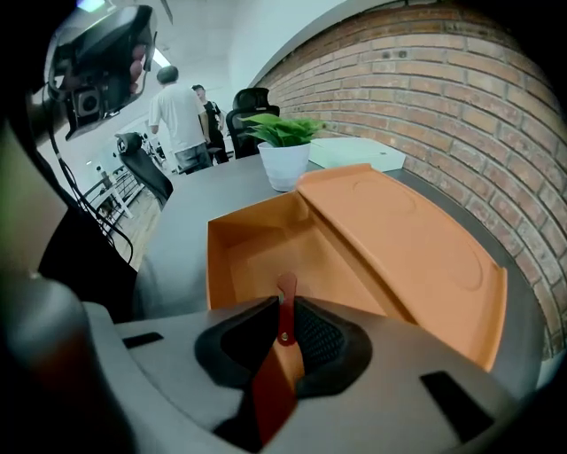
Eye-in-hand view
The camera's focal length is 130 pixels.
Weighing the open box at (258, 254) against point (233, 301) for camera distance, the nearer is point (233, 301).
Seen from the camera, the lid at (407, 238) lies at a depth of 9.4 centimetres.
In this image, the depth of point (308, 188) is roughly 15.9 centimetres.
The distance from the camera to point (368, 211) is 12.2 centimetres.
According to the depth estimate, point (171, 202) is 33.6 centimetres from the camera.
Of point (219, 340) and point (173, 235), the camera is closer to point (219, 340).
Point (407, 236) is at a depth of 9.5 centimetres.
